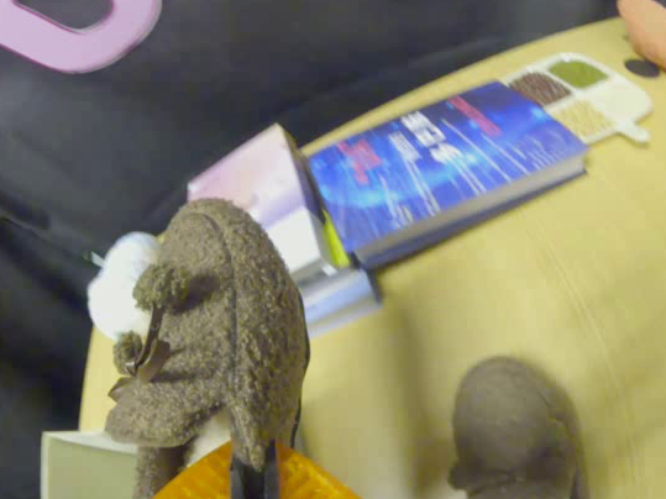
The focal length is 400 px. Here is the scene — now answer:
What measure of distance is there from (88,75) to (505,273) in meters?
0.693

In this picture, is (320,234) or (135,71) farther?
(135,71)

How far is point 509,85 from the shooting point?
1.522 ft

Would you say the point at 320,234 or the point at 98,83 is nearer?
the point at 320,234

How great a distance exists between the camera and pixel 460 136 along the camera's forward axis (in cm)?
40.0

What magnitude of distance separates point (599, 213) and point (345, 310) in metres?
0.275

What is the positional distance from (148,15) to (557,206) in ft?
2.078

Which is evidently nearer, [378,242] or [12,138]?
[378,242]

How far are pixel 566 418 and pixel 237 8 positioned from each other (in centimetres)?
71.5

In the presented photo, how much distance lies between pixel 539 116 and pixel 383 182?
0.652 feet

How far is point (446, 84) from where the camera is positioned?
0.553 metres

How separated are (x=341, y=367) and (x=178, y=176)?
1.823ft

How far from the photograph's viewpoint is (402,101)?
57.7 cm

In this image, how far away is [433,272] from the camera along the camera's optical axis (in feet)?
1.248

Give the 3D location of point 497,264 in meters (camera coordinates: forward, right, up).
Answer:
(0.353, 0.152, -0.012)

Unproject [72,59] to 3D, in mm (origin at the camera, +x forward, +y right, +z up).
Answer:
(505, -407, 387)

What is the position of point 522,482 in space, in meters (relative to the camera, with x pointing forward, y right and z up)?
(0.199, 0.132, -0.162)

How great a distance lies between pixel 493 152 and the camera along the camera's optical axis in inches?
14.51

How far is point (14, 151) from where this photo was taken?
57.7cm

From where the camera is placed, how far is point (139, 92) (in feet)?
1.934

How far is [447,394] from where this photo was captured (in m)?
0.311

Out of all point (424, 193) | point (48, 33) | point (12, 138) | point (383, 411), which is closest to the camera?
point (383, 411)

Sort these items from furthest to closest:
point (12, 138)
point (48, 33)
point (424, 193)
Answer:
1. point (12, 138)
2. point (48, 33)
3. point (424, 193)
